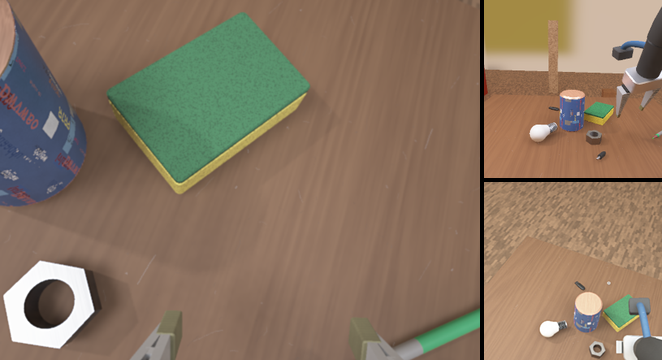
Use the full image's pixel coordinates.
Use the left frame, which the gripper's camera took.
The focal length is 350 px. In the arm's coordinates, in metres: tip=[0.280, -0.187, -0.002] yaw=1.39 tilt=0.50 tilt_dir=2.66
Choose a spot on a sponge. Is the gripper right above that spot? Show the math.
Sponge: pixel (207, 100)
Where the gripper would land: (237, 313)
Offset right in the image ≈ -0.028 m
Offset up in the image ≈ 0.122 m
Image right, in the arm's axes = (cos(yaw), sin(yaw)) = (cos(1.39), sin(1.39)) = (0.180, 0.984)
Image up, in the arm's axes = (-sin(yaw), cos(yaw)) = (-0.984, 0.180)
Move = offset right * image right + offset up * image up = -0.028 * (0.180, 0.984) + 0.122 * (-0.984, 0.180) = (-0.125, -0.006) m
New position = tip + move = (0.280, -0.187) + (-0.125, -0.006) = (0.155, -0.193) m
Length of the move = sqrt((-0.125)^2 + (-0.006)^2) = 0.125 m
Lined up (within 0.02 m)? 0.125 >= 0.02, so no
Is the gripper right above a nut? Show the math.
Nut: pixel (28, 303)
Where the gripper would land: (237, 313)
Offset right in the image ≈ -0.112 m
Offset up in the image ≈ 0.002 m
Image right, in the arm's axes = (cos(yaw), sin(yaw)) = (cos(1.39), sin(1.39)) = (0.180, 0.984)
Image up, in the arm's axes = (-sin(yaw), cos(yaw)) = (-0.984, 0.180)
Move = offset right * image right + offset up * image up = -0.112 * (0.180, 0.984) + 0.002 * (-0.984, 0.180) = (-0.022, -0.110) m
New position = tip + move = (0.280, -0.187) + (-0.022, -0.110) = (0.258, -0.297) m
Length of the move = sqrt((-0.022)^2 + (-0.110)^2) = 0.112 m
Lined up (within 0.02 m)? 0.112 >= 0.02, so no
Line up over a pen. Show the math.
Pen: pixel (444, 333)
Where the gripper would land: (237, 313)
Offset right in the image ≈ 0.130 m
Offset up in the image ≈ -0.008 m
Image right, in the arm's axes = (cos(yaw), sin(yaw)) = (cos(1.39), sin(1.39)) = (0.180, 0.984)
Image up, in the arm's axes = (-sin(yaw), cos(yaw)) = (-0.984, 0.180)
Move = offset right * image right + offset up * image up = 0.130 * (0.180, 0.984) + (-0.008) * (-0.984, 0.180) = (0.031, 0.126) m
New position = tip + move = (0.280, -0.187) + (0.031, 0.126) = (0.311, -0.061) m
Length of the move = sqrt(0.031^2 + 0.126^2) = 0.130 m
Lined up to begin with (within 0.02 m)? 0.130 >= 0.02, so no
